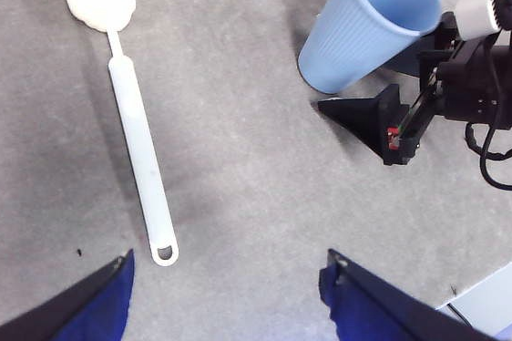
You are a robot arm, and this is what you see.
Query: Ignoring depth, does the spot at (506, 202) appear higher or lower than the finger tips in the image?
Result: higher
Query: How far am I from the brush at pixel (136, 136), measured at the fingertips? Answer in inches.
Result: 8.4
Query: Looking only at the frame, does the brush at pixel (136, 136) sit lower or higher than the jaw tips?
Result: higher
